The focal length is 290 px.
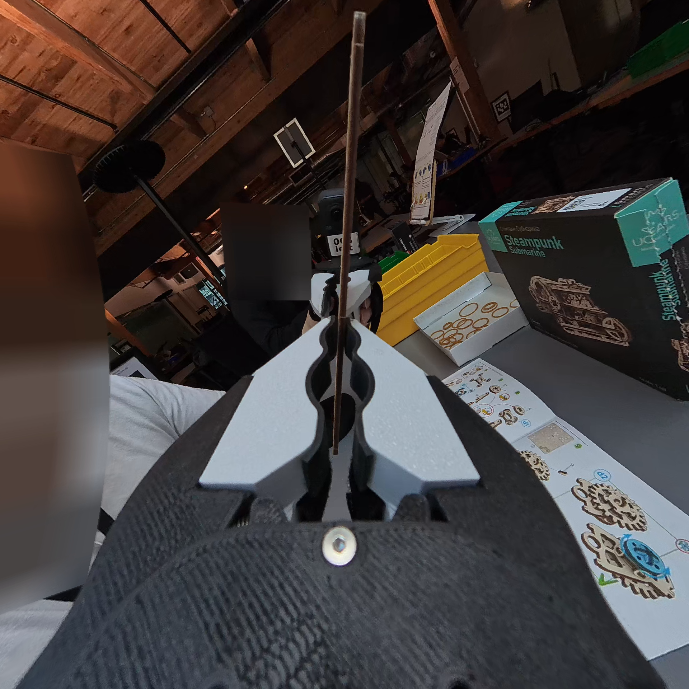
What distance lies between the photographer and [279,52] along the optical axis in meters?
3.993

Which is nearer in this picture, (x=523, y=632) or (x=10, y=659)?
(x=523, y=632)

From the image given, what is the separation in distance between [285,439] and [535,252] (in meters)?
0.311

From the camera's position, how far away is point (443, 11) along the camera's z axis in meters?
3.928

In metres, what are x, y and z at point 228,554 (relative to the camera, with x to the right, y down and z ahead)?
(-0.020, 0.036, 0.049)

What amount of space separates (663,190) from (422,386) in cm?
21.6

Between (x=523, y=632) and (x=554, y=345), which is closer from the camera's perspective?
(x=523, y=632)

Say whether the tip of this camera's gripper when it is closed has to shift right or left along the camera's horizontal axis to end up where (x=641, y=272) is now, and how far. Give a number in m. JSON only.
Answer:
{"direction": "right", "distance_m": 0.198}

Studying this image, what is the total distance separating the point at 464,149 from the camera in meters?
3.835

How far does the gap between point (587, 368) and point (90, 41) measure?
4.386 metres

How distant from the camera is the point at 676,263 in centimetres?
18.6

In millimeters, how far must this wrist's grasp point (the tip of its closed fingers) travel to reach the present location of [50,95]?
4538

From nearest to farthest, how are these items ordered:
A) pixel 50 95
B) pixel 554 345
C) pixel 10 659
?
pixel 10 659
pixel 554 345
pixel 50 95

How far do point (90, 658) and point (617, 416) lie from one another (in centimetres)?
34.5

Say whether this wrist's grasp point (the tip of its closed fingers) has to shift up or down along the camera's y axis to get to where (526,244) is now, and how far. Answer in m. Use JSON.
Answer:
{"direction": "up", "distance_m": 0.086}

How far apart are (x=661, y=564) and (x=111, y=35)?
4.520m

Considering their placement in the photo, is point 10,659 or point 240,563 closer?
point 240,563

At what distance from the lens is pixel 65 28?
7.551 feet

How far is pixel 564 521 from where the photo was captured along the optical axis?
0.057m

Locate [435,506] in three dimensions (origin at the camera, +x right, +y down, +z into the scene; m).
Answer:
(0.019, 0.034, 0.060)

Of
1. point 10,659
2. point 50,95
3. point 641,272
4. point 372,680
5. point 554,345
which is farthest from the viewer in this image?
point 50,95

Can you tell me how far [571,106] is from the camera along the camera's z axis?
70.36 inches

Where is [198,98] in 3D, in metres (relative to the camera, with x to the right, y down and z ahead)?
(-2.015, -3.395, 3.983)

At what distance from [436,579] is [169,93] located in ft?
14.776

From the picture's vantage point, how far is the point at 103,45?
2.707m

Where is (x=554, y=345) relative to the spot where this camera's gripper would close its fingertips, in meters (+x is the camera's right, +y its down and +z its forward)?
(0.262, 0.014, 0.206)

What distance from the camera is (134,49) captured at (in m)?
2.902
